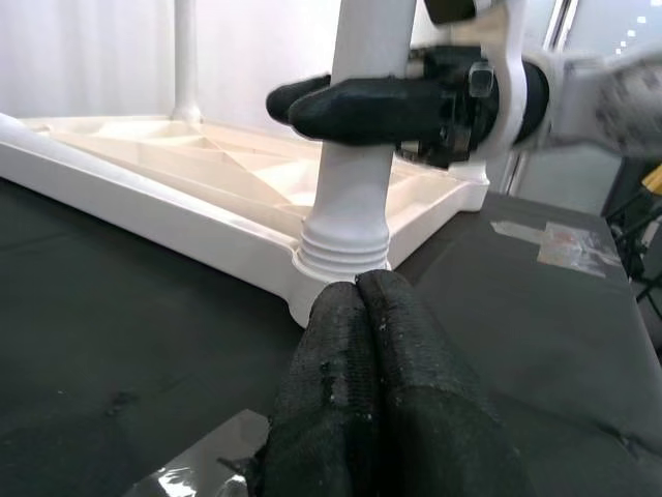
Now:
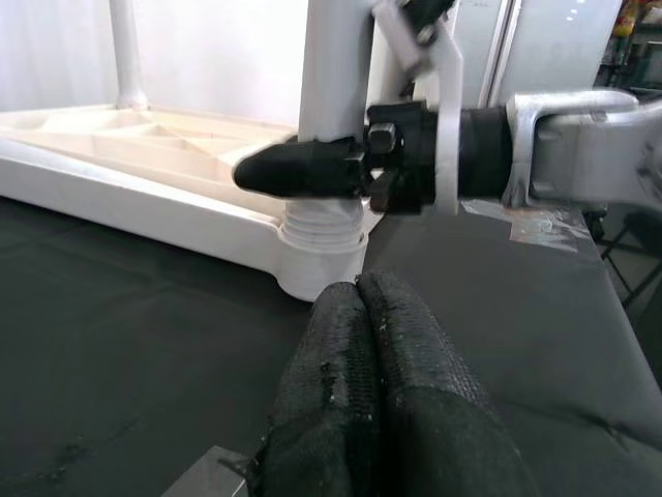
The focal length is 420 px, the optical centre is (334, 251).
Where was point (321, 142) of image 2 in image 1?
moved
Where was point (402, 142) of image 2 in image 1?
moved
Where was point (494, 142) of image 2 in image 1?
moved
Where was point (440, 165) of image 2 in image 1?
moved
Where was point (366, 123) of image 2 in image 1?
moved
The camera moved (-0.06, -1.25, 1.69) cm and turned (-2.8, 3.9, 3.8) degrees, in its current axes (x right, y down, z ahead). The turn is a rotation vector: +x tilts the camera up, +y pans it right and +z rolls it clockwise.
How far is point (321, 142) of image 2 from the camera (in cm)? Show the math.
In image 1: it moved, so can't triangulate
Depth by eye: about 21.6 cm
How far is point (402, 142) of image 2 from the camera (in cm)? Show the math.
In image 1: it moved, so can't triangulate
Depth by eye: about 20.9 cm
